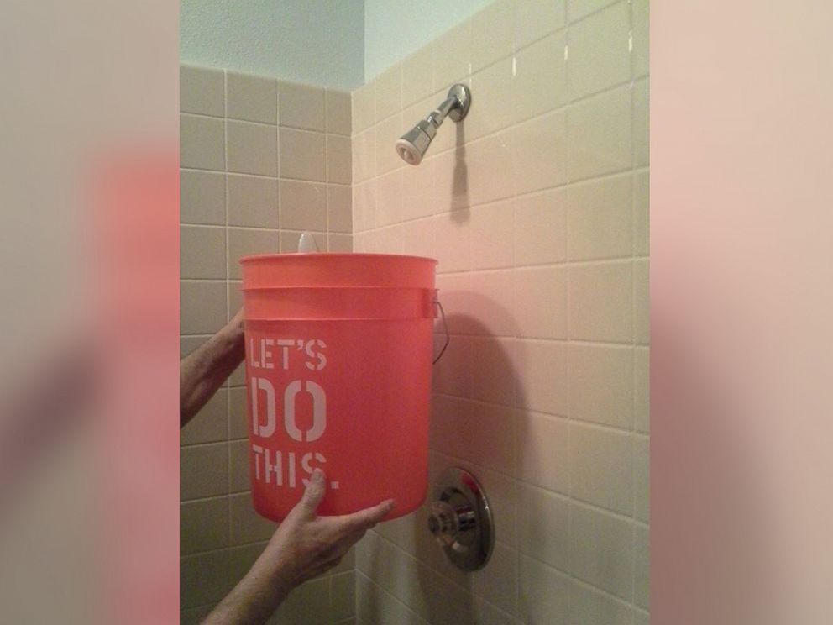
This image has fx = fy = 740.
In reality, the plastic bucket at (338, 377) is 25.9 centimetres wide.
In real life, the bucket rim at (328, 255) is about 28.8 centimetres long.
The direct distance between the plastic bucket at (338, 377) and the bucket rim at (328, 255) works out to 17.1 centimetres.
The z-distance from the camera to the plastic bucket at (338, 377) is 104.7 centimetres.
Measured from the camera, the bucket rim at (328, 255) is 103.8 centimetres away.
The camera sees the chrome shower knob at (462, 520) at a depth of 127.5 centimetres.
